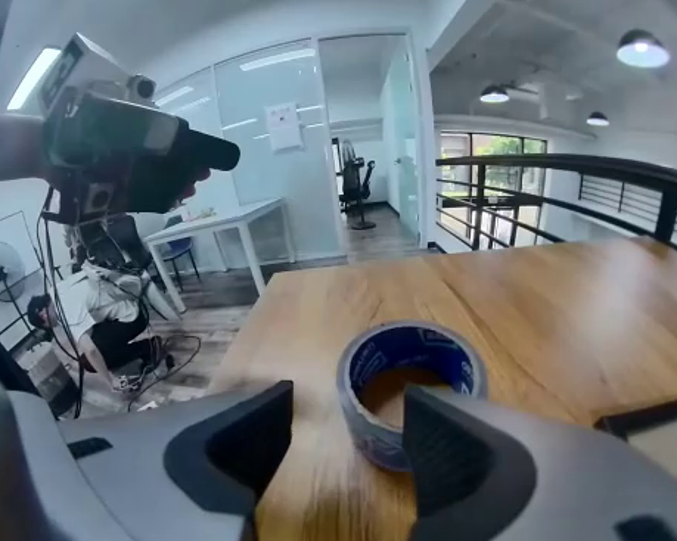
camera to the spot at (188, 233) distance pls
A rough figure will do.
Answer: About 1.5 m.
What is the true 3D distance from the spot at (295, 174) to the spot at (188, 233)? A rough figure will do.
Answer: About 1.2 m.
How far off is the spot at (387, 487) from whoever took this picture? A rough figure will do.
Answer: About 0.1 m.
From the camera, how far is the spot at (428, 198)? A rough figure will do.
Answer: About 2.3 m.
Can you estimate how far the spot at (406, 140) is from the spot at (428, 198)? A rough figure will do.
Answer: About 0.8 m.
